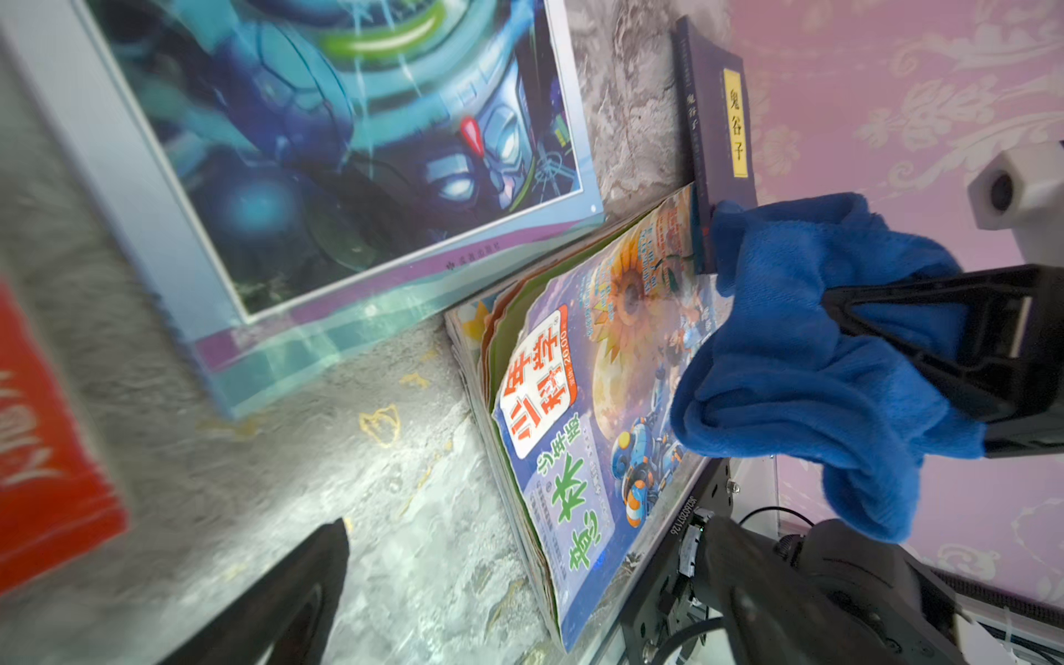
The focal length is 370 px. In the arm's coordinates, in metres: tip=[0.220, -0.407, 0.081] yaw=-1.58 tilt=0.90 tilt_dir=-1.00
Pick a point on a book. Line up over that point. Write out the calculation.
Book: at (330, 160)
Spot straight below the gripper: (400, 465)
Error right in the picture ≈ -0.025 m
Error up in the picture ≈ 0.099 m
Picture right, in the arm's axes = (cos(yaw), sin(yaw)) = (cos(-1.58), sin(-1.58)) = (-0.009, -1.000)
Picture up, in the arm's axes = (-sin(yaw), cos(yaw)) = (1.000, -0.009)
Move = error right × picture right + error up × picture up = -0.025 × (-0.009, -1.000) + 0.099 × (1.000, -0.009) = (0.099, 0.024) m
New position = tip + move = (0.220, -0.407) + (0.099, 0.024) = (0.319, -0.383) m
Length of the move = √(0.099² + 0.024²) = 0.102 m
Lined up already (within 0.02 m)? 0.102 ≥ 0.02, so no
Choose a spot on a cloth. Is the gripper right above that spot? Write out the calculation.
Cloth: at (784, 386)
Spot straight below the gripper: (400, 465)
Error right in the picture ≈ 0.136 m
Error up in the picture ≈ 0.022 m
Picture right, in the arm's axes = (cos(yaw), sin(yaw)) = (cos(-1.58), sin(-1.58)) = (-0.009, -1.000)
Picture up, in the arm's axes = (-sin(yaw), cos(yaw)) = (1.000, -0.009)
Move = error right × picture right + error up × picture up = 0.136 × (-0.009, -1.000) + 0.022 × (1.000, -0.009) = (0.021, -0.136) m
New position = tip + move = (0.220, -0.407) + (0.021, -0.136) = (0.241, -0.543) m
Length of the move = √(0.021² + (-0.136)²) = 0.138 m
Lined up (within 0.02 m)? 0.138 ≥ 0.02, so no
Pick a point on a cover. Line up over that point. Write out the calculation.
Cover: at (618, 322)
Spot straight below the gripper: (400, 465)
Error right in the picture ≈ 0.135 m
Error up in the picture ≈ 0.049 m
Picture right, in the arm's axes = (cos(yaw), sin(yaw)) = (cos(-1.58), sin(-1.58)) = (-0.009, -1.000)
Picture up, in the arm's axes = (-sin(yaw), cos(yaw)) = (1.000, -0.009)
Move = error right × picture right + error up × picture up = 0.135 × (-0.009, -1.000) + 0.049 × (1.000, -0.009) = (0.048, -0.135) m
New position = tip + move = (0.220, -0.407) + (0.048, -0.135) = (0.268, -0.542) m
Length of the move = √(0.048² + (-0.135)²) = 0.143 m
Lined up already (within 0.02 m)? 0.143 ≥ 0.02, so no
